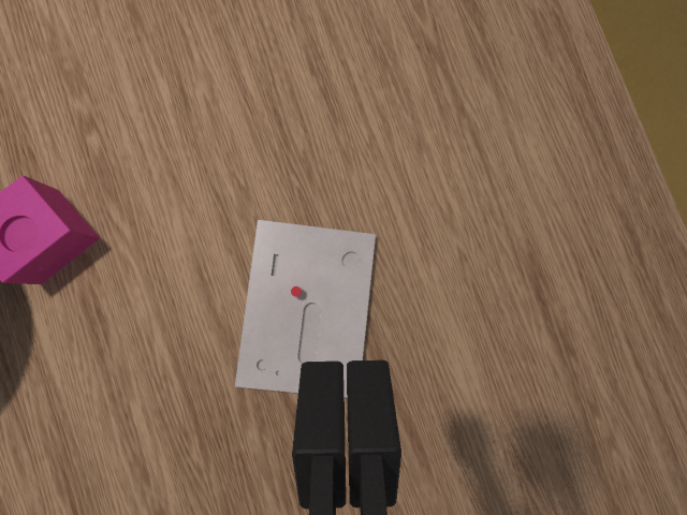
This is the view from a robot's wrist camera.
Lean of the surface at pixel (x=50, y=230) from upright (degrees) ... 90 degrees
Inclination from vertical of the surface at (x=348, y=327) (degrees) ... 90 degrees
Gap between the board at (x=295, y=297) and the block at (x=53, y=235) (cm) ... 13.2 cm
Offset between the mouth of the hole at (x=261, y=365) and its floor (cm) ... 0.4 cm
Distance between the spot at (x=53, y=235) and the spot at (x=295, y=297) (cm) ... 18.9 cm
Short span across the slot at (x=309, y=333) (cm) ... 1.5 cm
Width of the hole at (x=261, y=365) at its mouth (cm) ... 0.9 cm
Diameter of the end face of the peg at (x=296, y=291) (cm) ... 0.9 cm
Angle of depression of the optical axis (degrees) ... 83 degrees
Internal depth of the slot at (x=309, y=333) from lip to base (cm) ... 0.4 cm
